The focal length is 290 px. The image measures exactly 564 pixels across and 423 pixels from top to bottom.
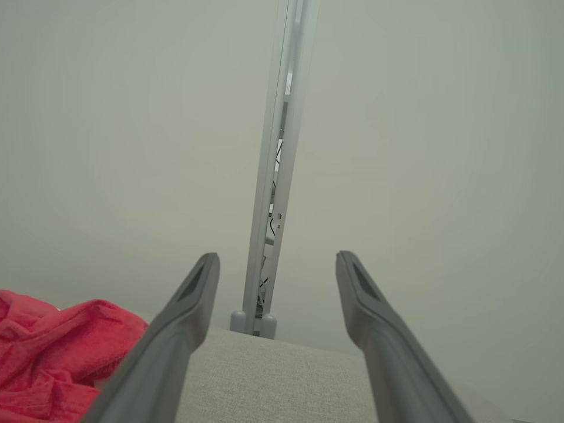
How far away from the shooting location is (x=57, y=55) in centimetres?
61.6

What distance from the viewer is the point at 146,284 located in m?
0.68

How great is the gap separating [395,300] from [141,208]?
610 millimetres

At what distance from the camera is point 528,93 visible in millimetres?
571

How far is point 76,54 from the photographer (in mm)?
614

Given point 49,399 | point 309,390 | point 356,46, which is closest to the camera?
point 49,399

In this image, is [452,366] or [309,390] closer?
[309,390]

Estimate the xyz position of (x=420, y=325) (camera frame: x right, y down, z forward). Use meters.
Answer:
(0.314, 0.260, 0.644)

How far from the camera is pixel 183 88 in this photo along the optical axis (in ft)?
2.01

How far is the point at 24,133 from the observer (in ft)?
2.11

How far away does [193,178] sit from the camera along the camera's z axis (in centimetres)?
63.7

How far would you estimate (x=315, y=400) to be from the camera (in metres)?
0.29

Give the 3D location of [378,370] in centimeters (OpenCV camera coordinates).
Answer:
(2.4, 4.0, 7.0)

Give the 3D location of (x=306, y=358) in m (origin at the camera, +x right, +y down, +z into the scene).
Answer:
(0.032, 0.193, 0.365)

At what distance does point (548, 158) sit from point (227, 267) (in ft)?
2.30

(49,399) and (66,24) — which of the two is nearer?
(49,399)

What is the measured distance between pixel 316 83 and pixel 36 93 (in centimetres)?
61.2

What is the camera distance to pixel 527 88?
57.0 centimetres

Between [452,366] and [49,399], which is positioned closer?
[49,399]

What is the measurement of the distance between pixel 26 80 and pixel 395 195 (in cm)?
83.8

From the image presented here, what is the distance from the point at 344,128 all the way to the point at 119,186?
50.7 cm

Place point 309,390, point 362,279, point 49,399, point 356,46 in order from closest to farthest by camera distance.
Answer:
point 362,279 → point 49,399 → point 309,390 → point 356,46

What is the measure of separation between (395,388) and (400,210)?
60.0cm
